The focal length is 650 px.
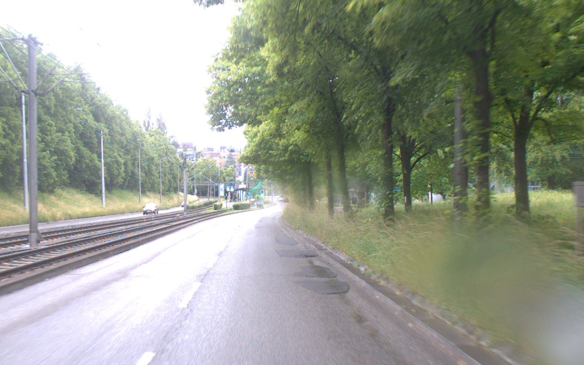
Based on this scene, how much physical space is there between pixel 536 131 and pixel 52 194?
57247mm

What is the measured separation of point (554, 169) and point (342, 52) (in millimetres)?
46080

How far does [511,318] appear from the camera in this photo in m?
6.64

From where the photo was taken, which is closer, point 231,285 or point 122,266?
point 231,285

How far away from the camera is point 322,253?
66.2ft

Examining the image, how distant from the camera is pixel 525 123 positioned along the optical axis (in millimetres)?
25305

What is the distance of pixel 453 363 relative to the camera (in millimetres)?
6433

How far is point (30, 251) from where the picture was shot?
69.5 ft

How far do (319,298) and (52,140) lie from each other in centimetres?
6385

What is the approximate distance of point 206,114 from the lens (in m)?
24.8

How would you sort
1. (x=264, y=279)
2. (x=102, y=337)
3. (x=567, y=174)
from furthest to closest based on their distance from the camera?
(x=567, y=174) → (x=264, y=279) → (x=102, y=337)

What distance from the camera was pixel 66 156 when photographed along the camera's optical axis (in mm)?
71128

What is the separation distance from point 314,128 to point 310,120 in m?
0.30

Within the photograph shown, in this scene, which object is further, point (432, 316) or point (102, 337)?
point (432, 316)

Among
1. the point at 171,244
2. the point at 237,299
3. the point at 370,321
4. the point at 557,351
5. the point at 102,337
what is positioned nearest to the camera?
the point at 557,351

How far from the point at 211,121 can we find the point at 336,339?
58.5ft

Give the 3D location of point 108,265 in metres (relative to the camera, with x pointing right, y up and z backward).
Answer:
(-4.60, -1.99, -16.10)

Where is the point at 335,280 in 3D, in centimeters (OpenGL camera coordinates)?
(92, -196, -1360)

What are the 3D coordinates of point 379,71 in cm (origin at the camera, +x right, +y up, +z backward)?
(227, 278, -1721)

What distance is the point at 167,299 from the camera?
33.8 ft

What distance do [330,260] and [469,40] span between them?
352 inches

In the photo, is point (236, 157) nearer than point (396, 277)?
No

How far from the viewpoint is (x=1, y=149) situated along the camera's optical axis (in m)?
55.7
